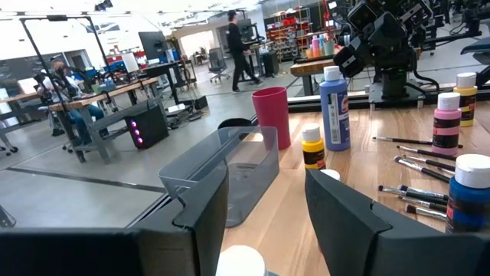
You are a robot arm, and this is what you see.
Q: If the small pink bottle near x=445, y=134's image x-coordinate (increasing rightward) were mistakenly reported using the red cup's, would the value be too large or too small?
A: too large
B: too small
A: B
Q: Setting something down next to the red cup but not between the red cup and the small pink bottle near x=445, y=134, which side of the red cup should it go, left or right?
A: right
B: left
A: B
